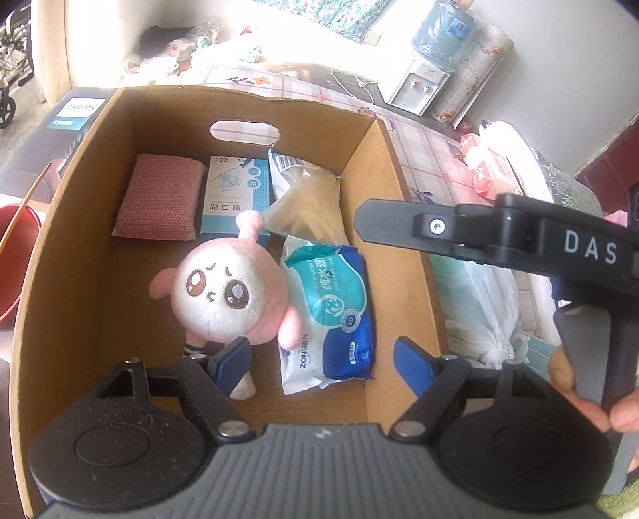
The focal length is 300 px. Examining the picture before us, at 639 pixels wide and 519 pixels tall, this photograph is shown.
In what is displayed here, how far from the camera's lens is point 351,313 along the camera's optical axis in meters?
0.244

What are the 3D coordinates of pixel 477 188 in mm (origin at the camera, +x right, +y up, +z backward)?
(296, 160, -504)

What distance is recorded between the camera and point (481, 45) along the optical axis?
1.159 metres

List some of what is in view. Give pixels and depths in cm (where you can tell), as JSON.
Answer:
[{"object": "blue plaster box", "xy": [236, 196], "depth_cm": 28.8}, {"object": "red bowl", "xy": [12, 256]}, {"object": "white plastic bag", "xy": [487, 304], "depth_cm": 24.2}, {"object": "open cardboard box", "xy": [80, 224], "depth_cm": 16.5}, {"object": "water dispenser", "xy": [415, 88]}]

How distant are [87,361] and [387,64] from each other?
1.955 m

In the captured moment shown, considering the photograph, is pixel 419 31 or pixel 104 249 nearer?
pixel 104 249

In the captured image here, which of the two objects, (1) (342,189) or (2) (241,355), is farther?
(1) (342,189)

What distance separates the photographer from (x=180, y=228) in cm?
25.4

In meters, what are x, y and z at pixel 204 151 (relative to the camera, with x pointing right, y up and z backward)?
(-0.134, 0.136, -0.297)

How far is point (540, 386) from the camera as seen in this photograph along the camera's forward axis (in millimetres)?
69

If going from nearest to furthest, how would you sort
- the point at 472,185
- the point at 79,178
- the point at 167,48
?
the point at 79,178
the point at 472,185
the point at 167,48

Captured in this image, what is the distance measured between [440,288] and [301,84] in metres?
0.469

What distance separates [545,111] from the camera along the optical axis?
1542mm

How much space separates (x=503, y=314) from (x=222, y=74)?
587 mm

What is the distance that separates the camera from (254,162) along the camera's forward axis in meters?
0.313

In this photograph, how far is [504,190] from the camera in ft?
1.615

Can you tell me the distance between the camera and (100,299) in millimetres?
211

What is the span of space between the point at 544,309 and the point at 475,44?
5.353 ft
